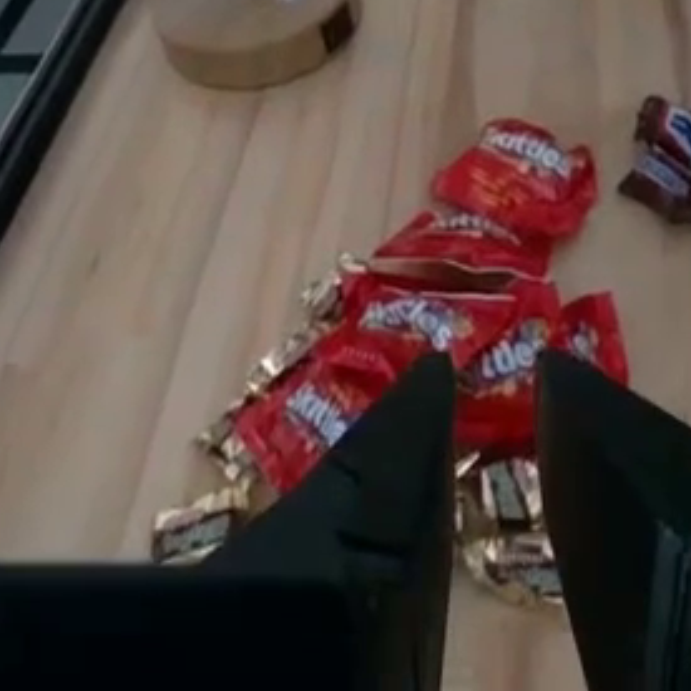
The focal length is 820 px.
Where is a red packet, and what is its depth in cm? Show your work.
Position in the image: (516, 179)
Endpoints: (464, 153), (592, 205)
Span in the image = √((592 - 464)² + (205 - 153)²) = 138 px
Actual span ≈ 7.4 cm
Depth = focal length · actual span / span in the image = 820 · 7.4 / 138 = 44.0 cm
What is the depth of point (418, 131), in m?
0.485
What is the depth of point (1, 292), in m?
0.449
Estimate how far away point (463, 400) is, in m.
0.339
